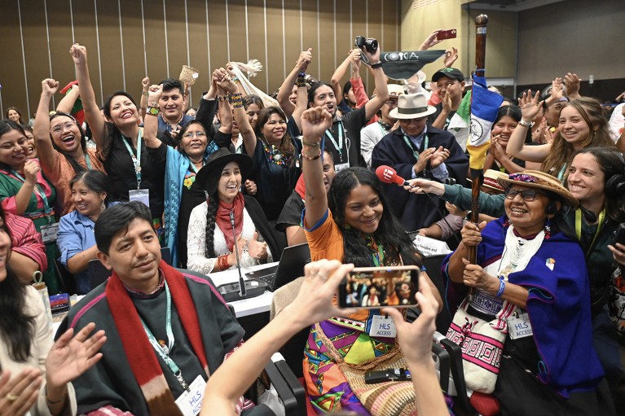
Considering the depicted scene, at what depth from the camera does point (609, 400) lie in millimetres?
2133

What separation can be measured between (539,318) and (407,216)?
1.48m

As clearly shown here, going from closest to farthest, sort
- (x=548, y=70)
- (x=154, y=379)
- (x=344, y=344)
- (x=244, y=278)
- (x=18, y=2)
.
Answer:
(x=154, y=379)
(x=344, y=344)
(x=244, y=278)
(x=18, y=2)
(x=548, y=70)

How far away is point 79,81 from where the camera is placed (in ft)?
11.4

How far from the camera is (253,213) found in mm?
3229

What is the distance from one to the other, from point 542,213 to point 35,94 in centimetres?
916

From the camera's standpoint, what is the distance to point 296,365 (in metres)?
2.72

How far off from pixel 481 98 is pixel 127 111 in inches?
99.4

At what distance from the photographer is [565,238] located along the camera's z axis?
2.20 meters

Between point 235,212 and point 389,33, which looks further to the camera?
point 389,33

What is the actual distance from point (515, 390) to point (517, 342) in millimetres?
210

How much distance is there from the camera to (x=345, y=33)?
1098cm

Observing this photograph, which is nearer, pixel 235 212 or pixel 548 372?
pixel 548 372

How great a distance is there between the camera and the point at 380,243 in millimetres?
2268

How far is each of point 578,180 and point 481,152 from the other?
670 millimetres

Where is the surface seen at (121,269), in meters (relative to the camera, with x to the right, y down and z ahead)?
(-0.73, 0.24, 1.80)

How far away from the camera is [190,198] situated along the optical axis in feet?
11.4

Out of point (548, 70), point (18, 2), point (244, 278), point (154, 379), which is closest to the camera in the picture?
point (154, 379)

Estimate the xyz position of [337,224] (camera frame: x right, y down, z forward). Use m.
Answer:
(0.12, 0.08, 2.26)

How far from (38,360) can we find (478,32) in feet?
7.05

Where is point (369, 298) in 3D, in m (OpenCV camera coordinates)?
(0.13, 0.21, 1.10)

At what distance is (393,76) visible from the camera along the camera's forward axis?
324 cm
